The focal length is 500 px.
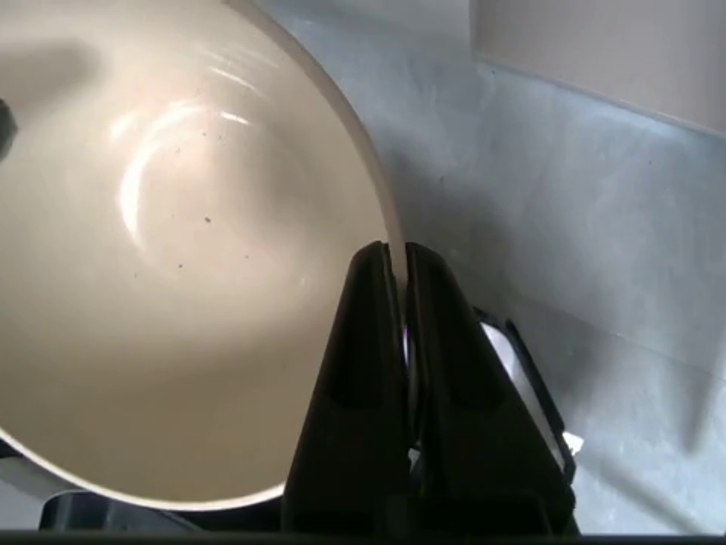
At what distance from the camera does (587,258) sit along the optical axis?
2.223 ft

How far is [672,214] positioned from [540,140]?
7.81 inches

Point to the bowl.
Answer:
(138, 241)

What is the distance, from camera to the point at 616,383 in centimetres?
68.1

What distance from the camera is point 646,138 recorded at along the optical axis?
0.653 metres

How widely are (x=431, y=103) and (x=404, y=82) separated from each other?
0.050 m

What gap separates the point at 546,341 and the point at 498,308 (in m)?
0.081

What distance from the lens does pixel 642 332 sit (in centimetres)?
66.8

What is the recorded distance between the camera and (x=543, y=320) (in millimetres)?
696

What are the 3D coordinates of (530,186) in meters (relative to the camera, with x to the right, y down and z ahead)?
(0.233, -0.119, 0.687)

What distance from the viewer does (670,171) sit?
25.57 inches

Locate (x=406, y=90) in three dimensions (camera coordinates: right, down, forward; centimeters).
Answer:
(6.2, -26.2, 70.7)

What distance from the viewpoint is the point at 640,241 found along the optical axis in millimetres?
662

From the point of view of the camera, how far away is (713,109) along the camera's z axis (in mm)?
535

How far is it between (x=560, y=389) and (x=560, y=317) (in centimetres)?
10.5
